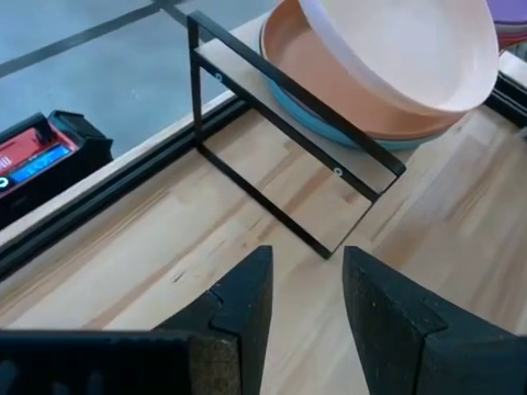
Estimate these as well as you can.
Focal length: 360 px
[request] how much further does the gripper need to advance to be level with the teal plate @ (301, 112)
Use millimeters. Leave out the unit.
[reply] 173
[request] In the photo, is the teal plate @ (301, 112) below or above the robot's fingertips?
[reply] above
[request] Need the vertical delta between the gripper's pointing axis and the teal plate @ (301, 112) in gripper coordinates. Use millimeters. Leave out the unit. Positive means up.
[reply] 27
